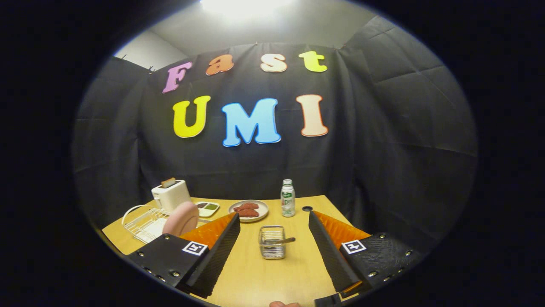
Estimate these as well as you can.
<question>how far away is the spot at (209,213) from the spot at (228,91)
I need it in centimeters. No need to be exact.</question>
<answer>Approximately 82 cm</answer>
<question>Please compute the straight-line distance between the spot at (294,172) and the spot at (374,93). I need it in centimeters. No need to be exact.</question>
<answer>Approximately 76 cm</answer>
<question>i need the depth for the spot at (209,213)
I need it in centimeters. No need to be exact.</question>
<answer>Approximately 56 cm</answer>
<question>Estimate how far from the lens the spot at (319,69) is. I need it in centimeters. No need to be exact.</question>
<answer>Approximately 78 cm</answer>
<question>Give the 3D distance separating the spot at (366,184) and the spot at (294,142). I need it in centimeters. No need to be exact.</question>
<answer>Approximately 56 cm</answer>
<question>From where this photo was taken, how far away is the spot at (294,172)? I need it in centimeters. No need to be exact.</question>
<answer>Approximately 83 cm</answer>
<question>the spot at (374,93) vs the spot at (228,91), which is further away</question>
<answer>The spot at (228,91)</answer>
